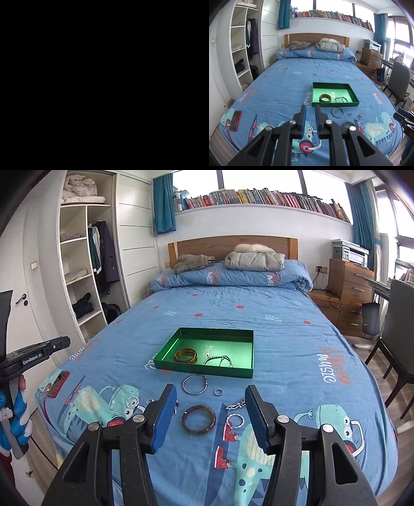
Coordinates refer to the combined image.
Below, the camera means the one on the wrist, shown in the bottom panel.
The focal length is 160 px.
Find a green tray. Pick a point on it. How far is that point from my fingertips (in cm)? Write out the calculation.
Where the fingertips would meet: at (212, 390), depth ≈ 12.9 cm
Green tray: at (166, 348), depth ≈ 54.7 cm
Ahead = object depth - fingertip depth = 54.7 - 12.9 = 41.8 cm
Right of the fingertips ≈ -15.9 cm
Down from the fingertips ≈ -2.9 cm
Distance = sqrt(ahead^2 + right^2 + down^2) = sqrt(41.8^2 + (-15.9)^2 + (-2.9)^2) = 44.8 cm
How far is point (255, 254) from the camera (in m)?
1.244
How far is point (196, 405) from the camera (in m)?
0.358
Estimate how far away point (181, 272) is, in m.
1.431
